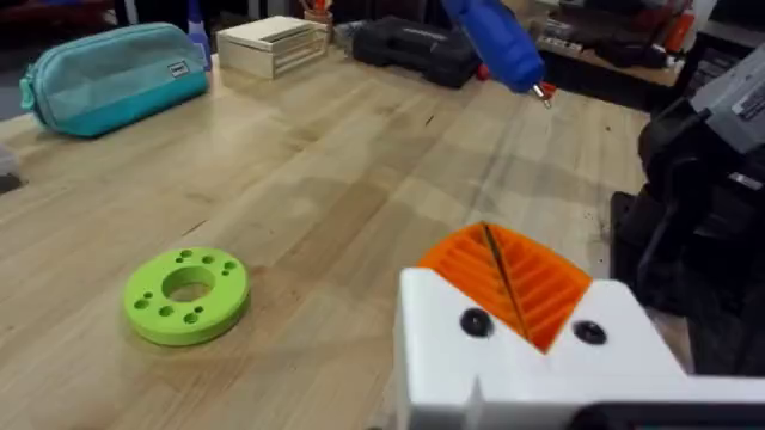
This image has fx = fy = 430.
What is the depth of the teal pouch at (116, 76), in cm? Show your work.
Physical size ≈ 24.9 cm
Edge pixels: (23, 108), (198, 50)
Apparent size = √((198 − 23)² + (108 − 50)²) = 184 px
Distance from the camera = focal length × physical size / apparent size = 430 × 24.9 / 184 = 58.2 cm
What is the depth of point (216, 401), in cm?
28.8
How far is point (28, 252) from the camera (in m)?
0.367
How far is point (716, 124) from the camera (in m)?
0.357
